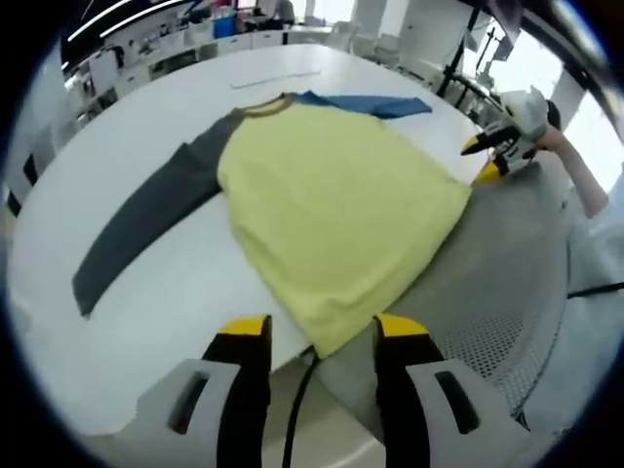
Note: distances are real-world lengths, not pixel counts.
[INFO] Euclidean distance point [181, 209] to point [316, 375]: 10.0 inches
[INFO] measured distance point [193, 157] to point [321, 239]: 9.9 inches
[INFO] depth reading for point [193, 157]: 11.1 inches
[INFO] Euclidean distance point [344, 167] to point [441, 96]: 38.2 inches
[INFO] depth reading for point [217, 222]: 9.0 inches
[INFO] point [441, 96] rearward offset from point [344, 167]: 18.9 inches
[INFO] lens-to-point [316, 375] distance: 6.2 inches
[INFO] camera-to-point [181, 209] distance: 9.1 inches
